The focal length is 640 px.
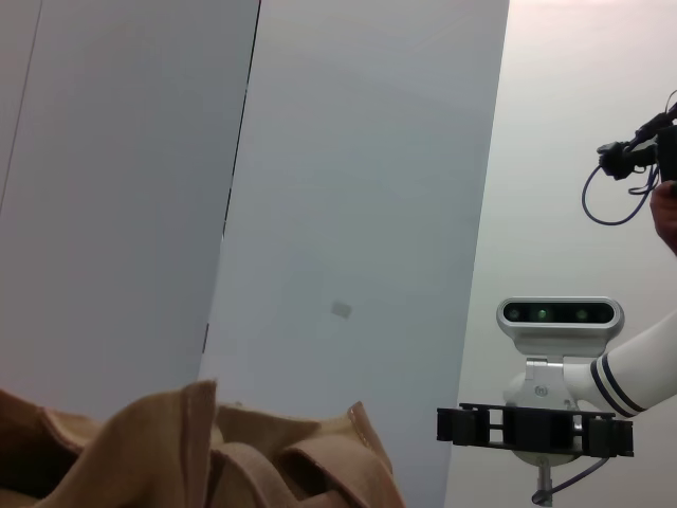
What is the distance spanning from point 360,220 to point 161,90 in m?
0.376

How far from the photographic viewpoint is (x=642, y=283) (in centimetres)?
94.1

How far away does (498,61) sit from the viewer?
1066 mm

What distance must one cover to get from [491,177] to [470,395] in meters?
0.360

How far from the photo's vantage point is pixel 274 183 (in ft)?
3.264

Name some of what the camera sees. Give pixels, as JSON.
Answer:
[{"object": "dangling cable", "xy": [584, 202]}]

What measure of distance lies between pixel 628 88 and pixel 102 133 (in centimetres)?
77.0

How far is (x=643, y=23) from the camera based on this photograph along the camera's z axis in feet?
3.282

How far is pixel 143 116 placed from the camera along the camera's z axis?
0.765 meters

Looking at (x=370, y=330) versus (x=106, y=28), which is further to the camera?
(x=370, y=330)

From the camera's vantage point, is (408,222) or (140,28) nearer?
(140,28)

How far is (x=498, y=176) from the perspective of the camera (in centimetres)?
107.0

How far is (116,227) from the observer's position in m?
0.758

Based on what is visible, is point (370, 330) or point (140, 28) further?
point (370, 330)

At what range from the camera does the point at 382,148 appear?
3.370 ft

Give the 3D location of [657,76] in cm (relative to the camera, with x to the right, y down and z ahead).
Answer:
(48.9, -27.1, 97.6)

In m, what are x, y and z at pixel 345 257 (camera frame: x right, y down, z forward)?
(0.022, 0.001, 1.024)

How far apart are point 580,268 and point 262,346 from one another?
50.1cm
